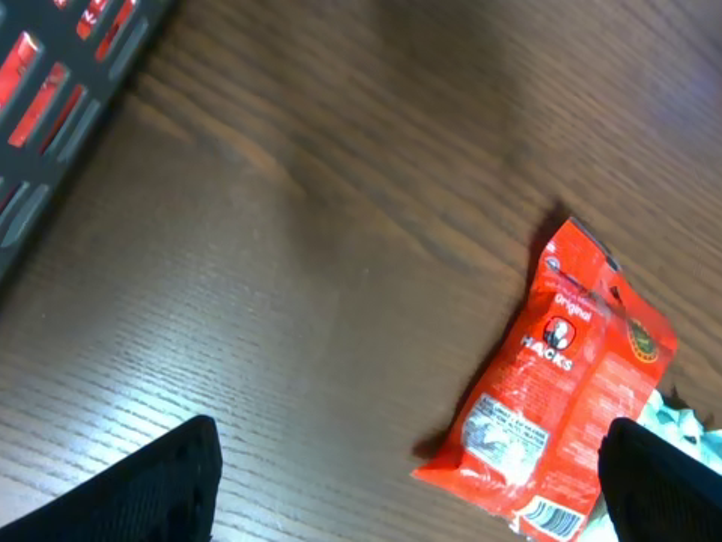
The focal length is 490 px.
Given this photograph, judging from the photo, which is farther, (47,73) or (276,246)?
(276,246)

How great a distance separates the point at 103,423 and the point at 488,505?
0.201 metres

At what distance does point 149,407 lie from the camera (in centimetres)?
24.9

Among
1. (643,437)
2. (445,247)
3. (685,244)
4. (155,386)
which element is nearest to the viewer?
(643,437)

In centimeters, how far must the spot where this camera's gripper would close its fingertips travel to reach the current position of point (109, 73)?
17.0

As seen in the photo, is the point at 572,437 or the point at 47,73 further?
the point at 572,437

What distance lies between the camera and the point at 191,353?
0.251 metres

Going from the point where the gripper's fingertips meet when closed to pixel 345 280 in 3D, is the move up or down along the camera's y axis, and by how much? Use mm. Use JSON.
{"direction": "up", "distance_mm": 29}

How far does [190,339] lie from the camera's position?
0.824 ft

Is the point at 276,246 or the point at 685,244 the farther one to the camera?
the point at 685,244

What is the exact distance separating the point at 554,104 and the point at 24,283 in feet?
0.958

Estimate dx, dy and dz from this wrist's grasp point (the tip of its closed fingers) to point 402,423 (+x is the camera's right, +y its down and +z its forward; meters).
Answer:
(0.015, 0.051, 0.177)

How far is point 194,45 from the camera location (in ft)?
0.807

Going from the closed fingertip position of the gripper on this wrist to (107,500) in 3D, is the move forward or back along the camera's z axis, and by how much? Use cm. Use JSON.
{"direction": "back", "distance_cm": 2.9}

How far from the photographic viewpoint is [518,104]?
0.278 meters

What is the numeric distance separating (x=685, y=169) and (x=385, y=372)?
0.772ft

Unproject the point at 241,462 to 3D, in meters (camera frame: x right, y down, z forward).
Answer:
(-0.061, 0.099, 0.258)

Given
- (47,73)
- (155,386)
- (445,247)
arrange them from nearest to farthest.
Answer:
(47,73), (155,386), (445,247)

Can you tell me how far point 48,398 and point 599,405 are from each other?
0.912 ft

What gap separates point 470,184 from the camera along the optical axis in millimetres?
274

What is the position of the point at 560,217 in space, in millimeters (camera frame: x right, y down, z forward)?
(120, -32, 285)

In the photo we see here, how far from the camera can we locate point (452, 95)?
27.0 cm

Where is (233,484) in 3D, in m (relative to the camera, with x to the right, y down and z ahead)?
(-0.065, 0.110, 0.257)

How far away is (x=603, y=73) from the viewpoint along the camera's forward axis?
287 millimetres

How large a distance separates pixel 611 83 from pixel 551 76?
42 mm

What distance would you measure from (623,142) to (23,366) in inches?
13.66

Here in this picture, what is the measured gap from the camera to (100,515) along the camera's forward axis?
6.4cm
